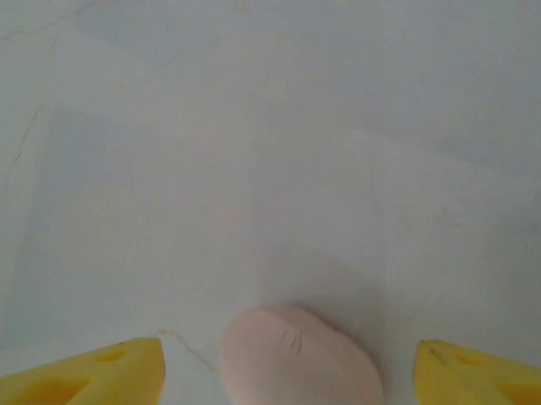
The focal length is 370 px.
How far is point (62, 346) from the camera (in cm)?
24.1
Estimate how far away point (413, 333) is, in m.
0.121
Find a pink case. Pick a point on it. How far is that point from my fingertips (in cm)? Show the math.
Where the fingertips would meet: pixel (288, 355), depth ≈ 9.4 cm
Pink case: pixel (299, 379), depth ≈ 11.5 cm
Forward = object depth - fingertip depth = 11.5 - 9.4 = 2.1 cm
Right of the fingertips ≈ 0.4 cm
Down from the fingertips ≈ 1.5 cm
Distance = √(forward² + right² + down²) = √(2.1² + 0.4² + 1.5²) = 2.6 cm
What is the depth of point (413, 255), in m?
0.122
